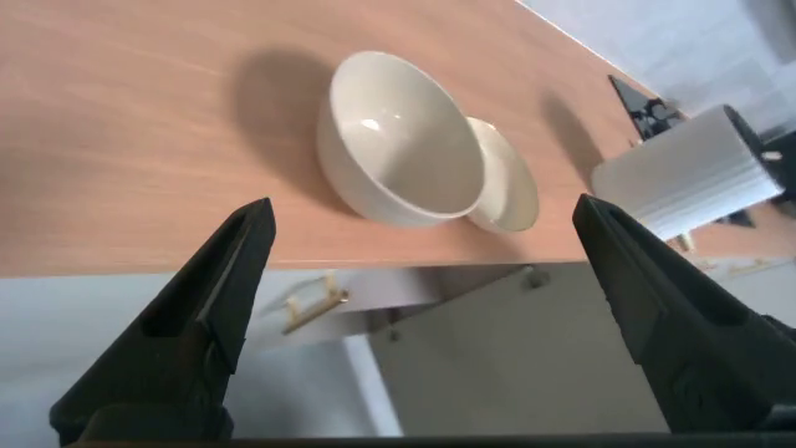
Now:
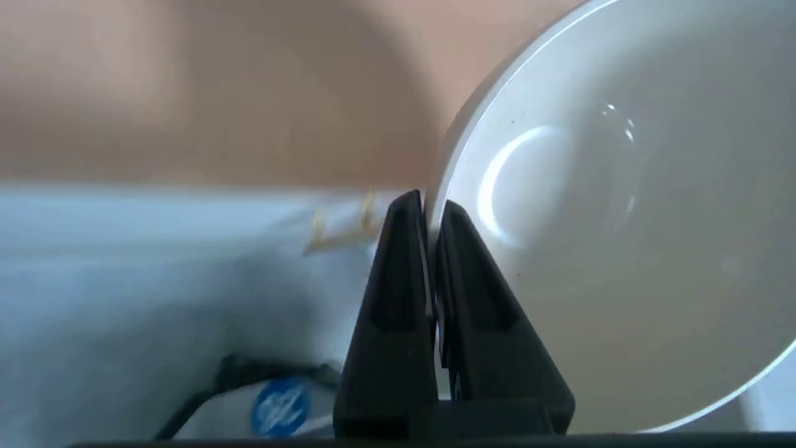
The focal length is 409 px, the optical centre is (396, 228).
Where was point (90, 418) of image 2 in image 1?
out of view
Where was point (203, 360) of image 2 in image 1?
out of view
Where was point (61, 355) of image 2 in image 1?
out of view
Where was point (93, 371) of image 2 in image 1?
out of view
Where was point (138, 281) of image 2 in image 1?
hidden
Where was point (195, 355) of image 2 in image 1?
out of view
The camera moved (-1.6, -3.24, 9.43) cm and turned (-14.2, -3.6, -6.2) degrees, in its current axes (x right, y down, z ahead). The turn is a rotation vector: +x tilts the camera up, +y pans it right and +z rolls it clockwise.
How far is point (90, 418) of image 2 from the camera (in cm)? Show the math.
Match in image 1: out of view, so can't triangulate
Estimated depth ≈ 67.8 cm
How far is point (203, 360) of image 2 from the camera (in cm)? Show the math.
Match in image 1: out of view, so can't triangulate
Estimated depth ≈ 78.9 cm
